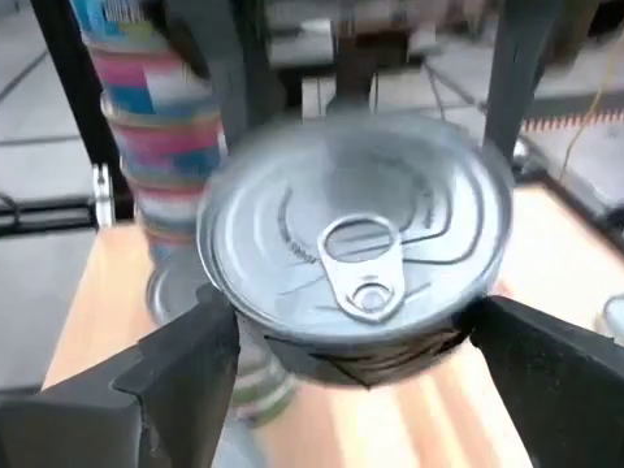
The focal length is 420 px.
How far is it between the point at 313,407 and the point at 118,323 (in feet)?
0.788

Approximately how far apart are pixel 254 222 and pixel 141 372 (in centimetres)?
5.1

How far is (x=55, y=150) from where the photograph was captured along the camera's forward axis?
2.060 meters

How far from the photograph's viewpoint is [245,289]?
102 millimetres

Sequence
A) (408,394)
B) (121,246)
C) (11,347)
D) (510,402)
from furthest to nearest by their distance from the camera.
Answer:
(11,347) → (121,246) → (408,394) → (510,402)

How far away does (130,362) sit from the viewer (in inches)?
2.65

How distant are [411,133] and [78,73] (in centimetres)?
51.2

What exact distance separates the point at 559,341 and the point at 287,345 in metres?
0.056

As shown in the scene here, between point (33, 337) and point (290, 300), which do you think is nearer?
point (290, 300)

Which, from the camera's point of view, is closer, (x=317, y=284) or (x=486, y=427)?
(x=317, y=284)

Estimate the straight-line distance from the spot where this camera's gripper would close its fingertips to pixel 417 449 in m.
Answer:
0.343

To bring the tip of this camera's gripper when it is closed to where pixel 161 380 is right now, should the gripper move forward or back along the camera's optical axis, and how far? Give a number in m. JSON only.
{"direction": "back", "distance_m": 0.043}

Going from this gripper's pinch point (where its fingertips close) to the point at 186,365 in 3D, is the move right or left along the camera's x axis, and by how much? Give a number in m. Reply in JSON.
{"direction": "left", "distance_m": 0.035}

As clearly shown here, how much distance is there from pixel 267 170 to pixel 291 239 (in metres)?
0.021

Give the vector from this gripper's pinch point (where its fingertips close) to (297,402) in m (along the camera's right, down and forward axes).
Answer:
(-0.028, 0.151, 0.317)

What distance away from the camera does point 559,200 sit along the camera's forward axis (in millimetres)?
702

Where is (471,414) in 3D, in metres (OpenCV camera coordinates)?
(0.158, 0.179, 0.414)

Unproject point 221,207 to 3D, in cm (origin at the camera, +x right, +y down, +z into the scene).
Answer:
(-2.3, -0.7, 11.1)

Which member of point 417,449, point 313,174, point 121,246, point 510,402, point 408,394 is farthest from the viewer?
point 121,246

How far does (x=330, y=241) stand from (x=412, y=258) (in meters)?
0.020

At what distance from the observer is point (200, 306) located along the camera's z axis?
9.5cm

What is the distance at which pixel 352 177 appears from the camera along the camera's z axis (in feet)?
0.363

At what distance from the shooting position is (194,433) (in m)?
0.079

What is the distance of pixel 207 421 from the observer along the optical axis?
3.37 inches

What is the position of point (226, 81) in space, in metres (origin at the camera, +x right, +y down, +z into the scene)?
(-0.028, -0.049, 0.138)

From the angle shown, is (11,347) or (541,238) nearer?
(541,238)

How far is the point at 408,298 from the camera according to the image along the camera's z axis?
9.6cm
